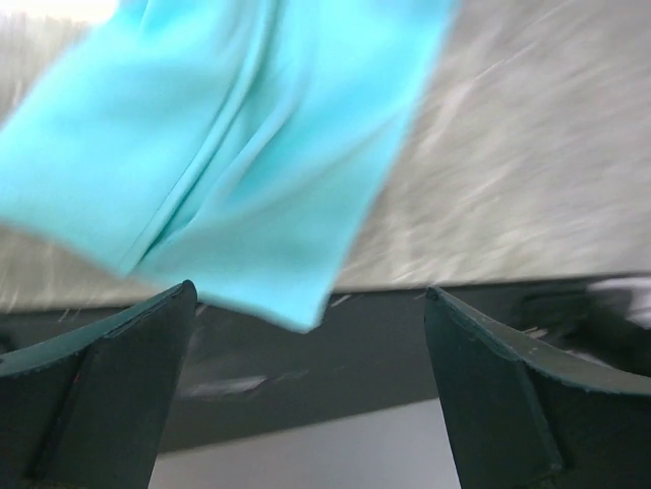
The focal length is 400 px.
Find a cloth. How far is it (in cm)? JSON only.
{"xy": [211, 143], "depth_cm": 21.9}
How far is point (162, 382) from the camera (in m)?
0.121
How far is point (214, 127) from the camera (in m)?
0.221
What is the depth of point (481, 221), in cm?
34.0
